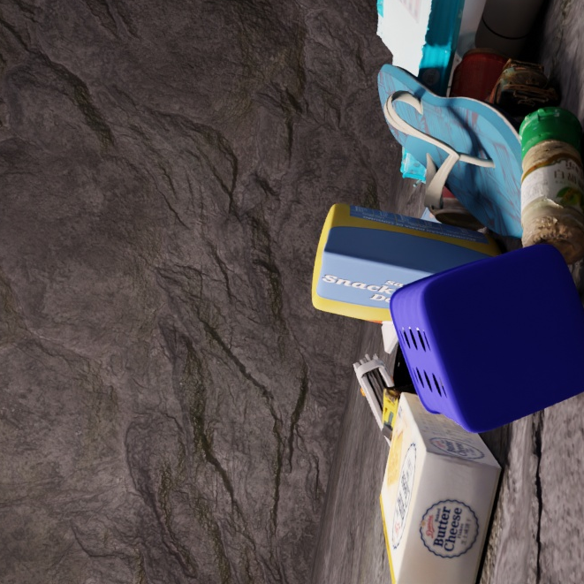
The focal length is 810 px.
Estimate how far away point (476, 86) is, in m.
0.756
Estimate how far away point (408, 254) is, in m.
0.654
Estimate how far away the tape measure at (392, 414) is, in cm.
79.3
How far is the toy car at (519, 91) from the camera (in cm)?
66.8
